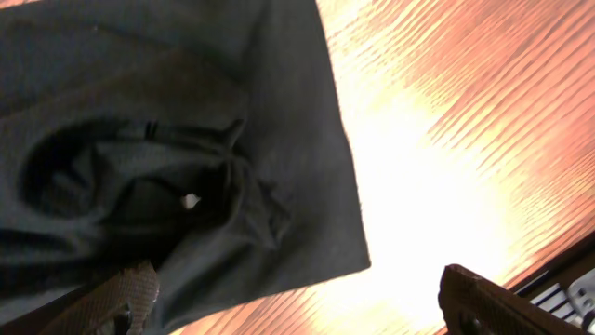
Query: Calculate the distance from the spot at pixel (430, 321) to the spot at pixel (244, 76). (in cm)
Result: 28.5
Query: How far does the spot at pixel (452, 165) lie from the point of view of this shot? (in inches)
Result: 9.3
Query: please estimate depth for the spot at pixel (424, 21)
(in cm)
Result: 19.4
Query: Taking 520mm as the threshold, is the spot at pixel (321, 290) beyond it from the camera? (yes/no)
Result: No
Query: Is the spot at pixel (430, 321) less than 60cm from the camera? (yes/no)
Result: Yes
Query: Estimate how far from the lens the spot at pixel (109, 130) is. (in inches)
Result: 6.0
